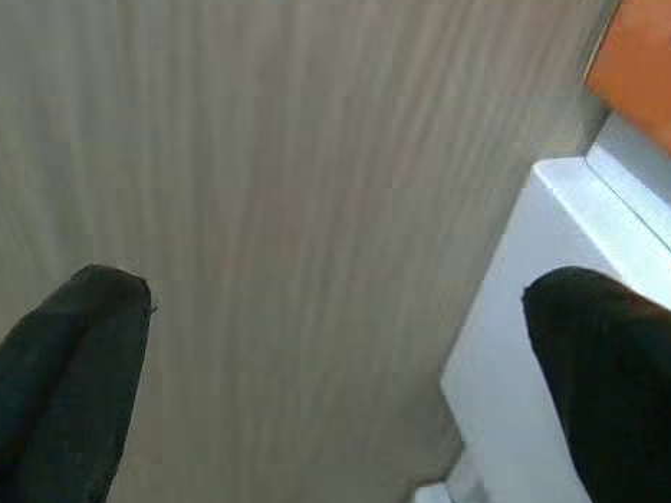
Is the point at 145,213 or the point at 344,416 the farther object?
the point at 344,416

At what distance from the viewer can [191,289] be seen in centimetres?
20.9

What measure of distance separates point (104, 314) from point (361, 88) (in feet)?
0.393

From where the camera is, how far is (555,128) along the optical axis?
0.203 m

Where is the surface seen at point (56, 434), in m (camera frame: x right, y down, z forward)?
(-0.031, 0.020, 0.063)

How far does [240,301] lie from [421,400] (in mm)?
123

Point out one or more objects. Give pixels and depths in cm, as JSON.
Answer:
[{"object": "pale wood-grain wardrobe panel", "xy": [200, 127], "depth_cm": 16.8}]

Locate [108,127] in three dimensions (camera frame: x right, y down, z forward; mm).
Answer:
(-64, -35, 161)

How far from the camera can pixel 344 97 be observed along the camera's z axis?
174 mm

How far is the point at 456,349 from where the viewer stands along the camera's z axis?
0.276 metres

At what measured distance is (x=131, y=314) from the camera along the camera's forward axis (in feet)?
0.290

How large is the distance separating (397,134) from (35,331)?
14.1cm

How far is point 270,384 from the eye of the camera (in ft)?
0.839

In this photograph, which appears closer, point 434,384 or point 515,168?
point 515,168

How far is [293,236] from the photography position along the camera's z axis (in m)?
0.206

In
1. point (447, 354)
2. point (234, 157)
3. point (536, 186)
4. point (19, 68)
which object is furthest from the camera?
point (447, 354)

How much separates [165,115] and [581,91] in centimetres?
13.3

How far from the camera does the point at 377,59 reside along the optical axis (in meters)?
0.170
